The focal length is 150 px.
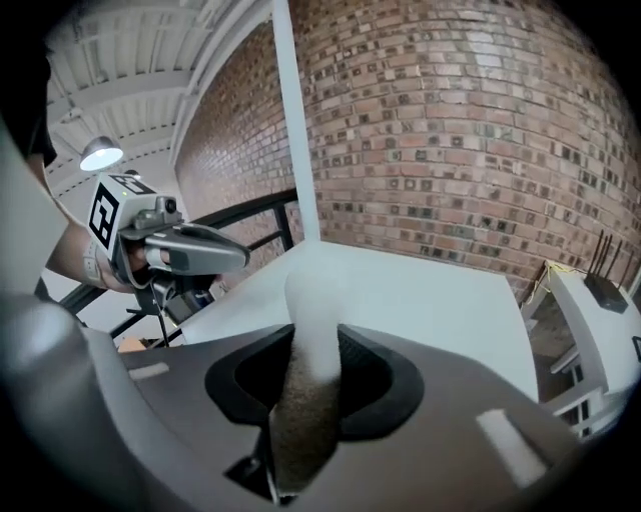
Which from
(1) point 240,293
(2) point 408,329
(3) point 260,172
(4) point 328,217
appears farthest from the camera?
(3) point 260,172

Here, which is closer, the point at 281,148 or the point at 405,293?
the point at 405,293

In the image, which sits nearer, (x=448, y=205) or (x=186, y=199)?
(x=448, y=205)

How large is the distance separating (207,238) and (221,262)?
72 millimetres

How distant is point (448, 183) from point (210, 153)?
2.31 m

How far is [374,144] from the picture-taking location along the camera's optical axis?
57.9 cm

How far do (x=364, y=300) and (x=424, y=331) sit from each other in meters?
0.15

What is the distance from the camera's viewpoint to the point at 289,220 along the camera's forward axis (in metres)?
1.13

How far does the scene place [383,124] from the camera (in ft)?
1.68

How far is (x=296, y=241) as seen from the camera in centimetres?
119.4

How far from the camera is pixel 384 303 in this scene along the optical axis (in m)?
0.33

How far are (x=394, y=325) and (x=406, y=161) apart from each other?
0.64 m

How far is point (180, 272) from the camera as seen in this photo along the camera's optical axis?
4.54 inches

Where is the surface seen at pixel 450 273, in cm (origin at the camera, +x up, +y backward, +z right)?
(-7.0, -36.8, 39.4)

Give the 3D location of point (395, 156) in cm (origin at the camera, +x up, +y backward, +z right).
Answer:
(41.0, -55.5, 33.0)

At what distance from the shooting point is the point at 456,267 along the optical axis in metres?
0.38

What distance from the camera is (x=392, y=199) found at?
651 millimetres

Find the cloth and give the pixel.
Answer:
(311, 300)
